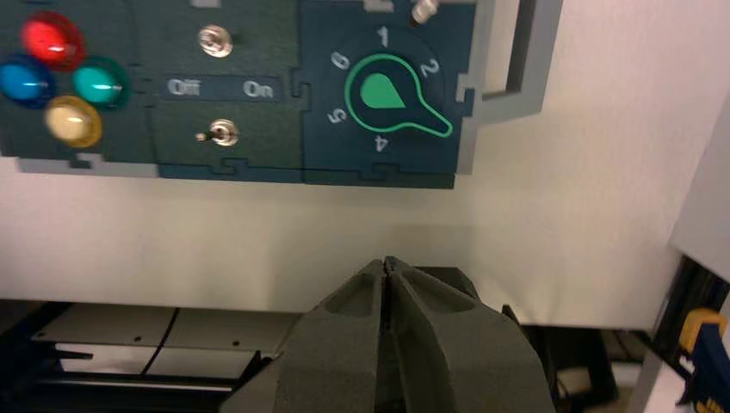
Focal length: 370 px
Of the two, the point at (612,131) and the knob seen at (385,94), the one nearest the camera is the knob seen at (385,94).
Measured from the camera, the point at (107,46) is nine inches away.
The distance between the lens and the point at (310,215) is fourteen inches.
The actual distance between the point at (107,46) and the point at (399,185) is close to eight inches.
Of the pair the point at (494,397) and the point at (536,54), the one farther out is the point at (536,54).
